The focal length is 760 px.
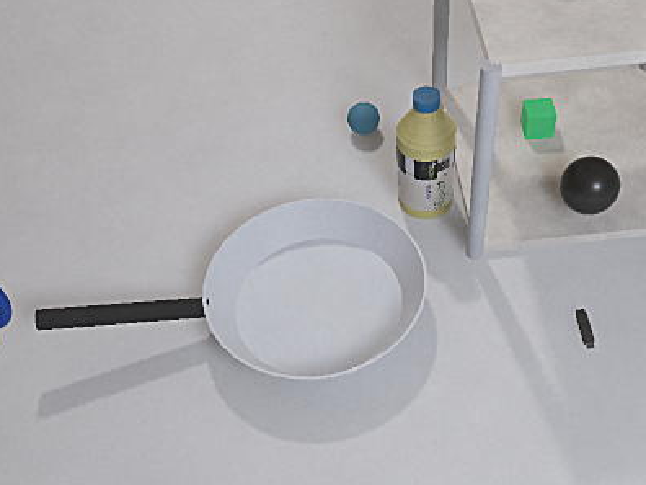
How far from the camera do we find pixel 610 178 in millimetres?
823

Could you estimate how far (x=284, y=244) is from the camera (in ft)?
2.937

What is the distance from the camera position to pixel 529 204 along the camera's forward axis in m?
0.888

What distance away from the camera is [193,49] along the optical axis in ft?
3.847

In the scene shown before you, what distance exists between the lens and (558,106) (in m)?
0.992

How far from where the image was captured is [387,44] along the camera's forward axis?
3.725ft

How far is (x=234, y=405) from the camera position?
30.39 inches

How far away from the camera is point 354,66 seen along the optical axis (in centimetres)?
111.0

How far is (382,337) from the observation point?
80.2 centimetres
